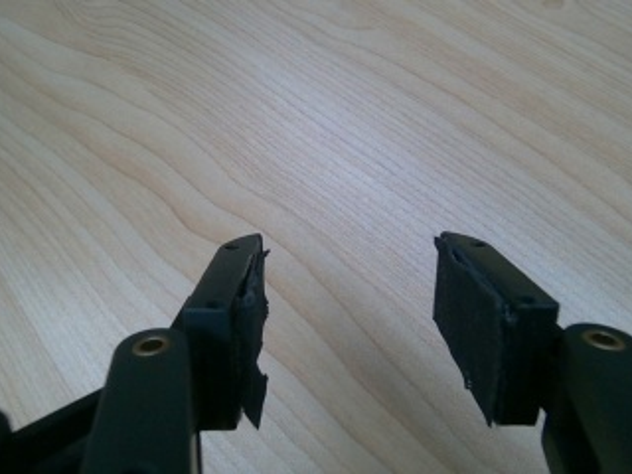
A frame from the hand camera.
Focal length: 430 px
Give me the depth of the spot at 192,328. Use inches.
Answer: About 2.8 in.
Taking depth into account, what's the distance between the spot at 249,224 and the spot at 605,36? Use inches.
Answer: About 7.0 in.
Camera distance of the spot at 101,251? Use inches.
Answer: About 6.9 in.
